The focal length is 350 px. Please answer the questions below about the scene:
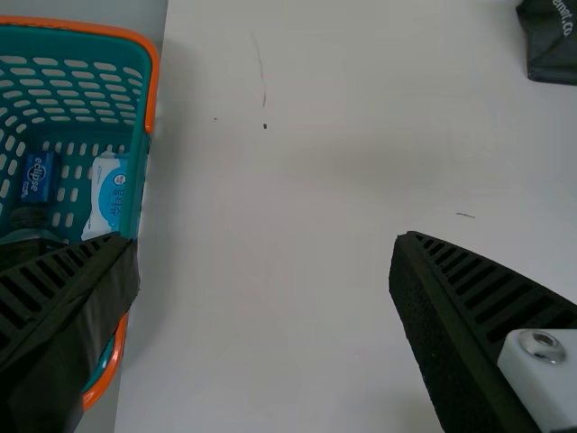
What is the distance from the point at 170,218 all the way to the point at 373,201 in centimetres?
22.7

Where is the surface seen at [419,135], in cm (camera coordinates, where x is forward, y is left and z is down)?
(43.5, -16.3, -9.3)

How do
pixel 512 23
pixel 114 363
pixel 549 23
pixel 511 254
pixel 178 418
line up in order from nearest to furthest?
pixel 114 363 → pixel 178 418 → pixel 511 254 → pixel 549 23 → pixel 512 23

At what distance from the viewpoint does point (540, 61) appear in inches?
18.10

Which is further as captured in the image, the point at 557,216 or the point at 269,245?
the point at 557,216

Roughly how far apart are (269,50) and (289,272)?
0.280 meters

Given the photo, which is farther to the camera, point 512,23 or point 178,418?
point 512,23

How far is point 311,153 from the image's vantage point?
1.355 feet

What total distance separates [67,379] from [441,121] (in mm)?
466

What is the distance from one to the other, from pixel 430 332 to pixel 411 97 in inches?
16.67

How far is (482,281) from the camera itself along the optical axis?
84 mm

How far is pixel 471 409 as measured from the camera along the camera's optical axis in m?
0.065

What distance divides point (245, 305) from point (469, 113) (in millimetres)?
368

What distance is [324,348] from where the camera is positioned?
35.7 cm

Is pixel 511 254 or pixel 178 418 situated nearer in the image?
pixel 178 418

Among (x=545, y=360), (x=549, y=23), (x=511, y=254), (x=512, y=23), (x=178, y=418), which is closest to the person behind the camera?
(x=545, y=360)

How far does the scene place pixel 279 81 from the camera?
43.4 centimetres

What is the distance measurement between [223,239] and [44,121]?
0.350 m

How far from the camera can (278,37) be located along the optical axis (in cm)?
45.1

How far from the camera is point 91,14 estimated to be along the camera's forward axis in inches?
20.80

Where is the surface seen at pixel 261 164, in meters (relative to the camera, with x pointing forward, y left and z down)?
(0.403, 0.031, -0.053)

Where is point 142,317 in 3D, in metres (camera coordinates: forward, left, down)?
(0.347, 0.145, 0.105)

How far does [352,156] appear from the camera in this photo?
1.371 ft
